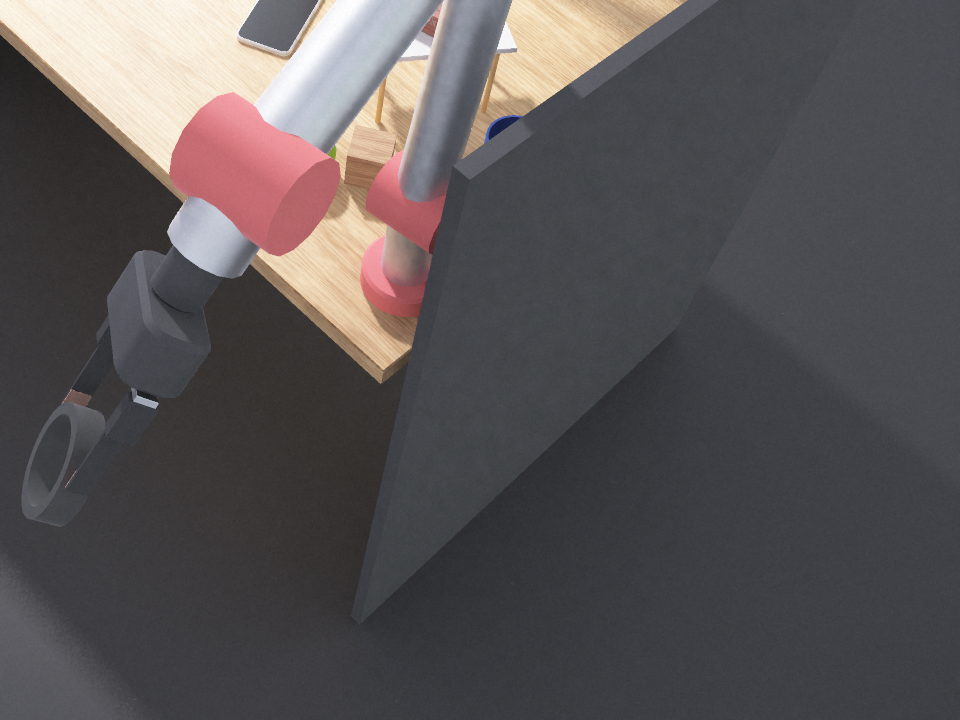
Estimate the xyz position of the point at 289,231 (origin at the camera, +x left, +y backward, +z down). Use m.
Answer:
(0.133, -0.811, -0.090)

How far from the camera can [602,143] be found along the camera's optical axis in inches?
46.72

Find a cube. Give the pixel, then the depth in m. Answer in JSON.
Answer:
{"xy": [368, 155], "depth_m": 1.430}

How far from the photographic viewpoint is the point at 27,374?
6.755 ft

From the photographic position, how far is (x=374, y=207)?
4.134 feet

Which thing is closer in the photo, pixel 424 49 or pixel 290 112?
pixel 290 112

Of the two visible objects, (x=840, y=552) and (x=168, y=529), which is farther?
(x=840, y=552)

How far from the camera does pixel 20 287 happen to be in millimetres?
2150

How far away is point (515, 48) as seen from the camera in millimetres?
1468

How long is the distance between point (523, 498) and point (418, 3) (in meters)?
1.349

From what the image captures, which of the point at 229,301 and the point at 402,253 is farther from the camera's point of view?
the point at 229,301

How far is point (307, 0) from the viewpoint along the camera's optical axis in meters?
1.620

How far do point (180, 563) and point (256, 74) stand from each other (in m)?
0.839

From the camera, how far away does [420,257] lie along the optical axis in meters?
1.312

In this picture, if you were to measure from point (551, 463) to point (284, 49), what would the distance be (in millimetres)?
932

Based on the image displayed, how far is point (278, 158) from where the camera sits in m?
0.777

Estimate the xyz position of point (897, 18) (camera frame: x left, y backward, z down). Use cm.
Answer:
(-108.9, -302.0, -89.1)

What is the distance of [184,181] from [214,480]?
4.214 ft
